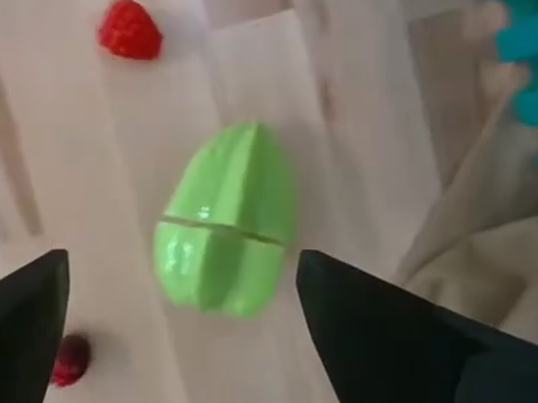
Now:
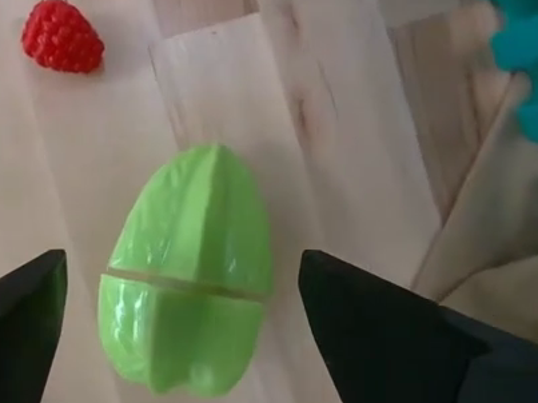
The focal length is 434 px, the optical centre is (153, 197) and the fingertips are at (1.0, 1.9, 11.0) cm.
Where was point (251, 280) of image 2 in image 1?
[278, 230]
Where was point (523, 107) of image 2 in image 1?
[522, 94]
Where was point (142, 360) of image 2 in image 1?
[189, 289]
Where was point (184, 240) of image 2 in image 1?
[226, 198]
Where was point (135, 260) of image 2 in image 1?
[186, 211]
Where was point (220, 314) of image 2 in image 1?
[253, 255]
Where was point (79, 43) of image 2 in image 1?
[144, 35]
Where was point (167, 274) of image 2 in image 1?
[211, 222]
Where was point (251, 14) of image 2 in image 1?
[287, 9]
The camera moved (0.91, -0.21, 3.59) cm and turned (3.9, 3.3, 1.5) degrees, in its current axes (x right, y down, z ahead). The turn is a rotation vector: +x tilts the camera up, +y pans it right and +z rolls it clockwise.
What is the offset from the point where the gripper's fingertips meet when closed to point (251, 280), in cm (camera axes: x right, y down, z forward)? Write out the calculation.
Match in image 1: (278, 230)
Lens distortion: small
Corrected for the turn = (278, 230) rotated by (-3.9, -3.3, -1.5) degrees = (253, 256)
Shift in y = 256 - 280 = -24 px
Pixels from centre = 256 - 197 = 59 px
Depth = (focal length * move down - pixels from centre * move ahead) / shift = (434 * (-0.21) - 59 * 3.59) / (-24) = (-91.14 - 211.81) / (-24) = -302.95 / (-24) = 12.6 cm
Right of the camera = (x - centre x) * depth / focal length = (251 - 153) * 12.6 / 434 = 2.8 cm
Down from the camera = (y - centre y) * depth / focal length = (280 - 197) * 12.6 / 434 = 2.4 cm
Offset = (right, down, depth) - fingertips = (2.8, 2.4, 12.6) - (1.0, 1.9, 11.0) = (1.8, 0.5, 1.6) cm
Is that point where the fingertips would close? maybe
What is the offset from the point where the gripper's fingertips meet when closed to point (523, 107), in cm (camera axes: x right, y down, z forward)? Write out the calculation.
Match in image 1: (522, 94)
Lens distortion: small
Corrected for the turn = (522, 94) rotated by (-3.9, -3.3, -1.5) degrees = (474, 120)
Shift in x = 474 - 523 = -49 px
Pixels from centre = 474 - 153 = 321 px
Depth = (focal length * move right - pixels from centre * move ahead) / shift = (434 * 0.91 - 321 * 3.59) / (-49) = (394.94 - 1152.39) / (-49) = -757.45 / (-49) = 15.5 cm
Right of the camera: about 13.4 cm
Down from the camera: about -3.2 cm
Offset = (right, down, depth) - fingertips = (13.4, -3.2, 15.5) - (1.0, 1.9, 11.0) = (12.4, -5.1, 4.5) cm
Is that point where the fingertips would close? no
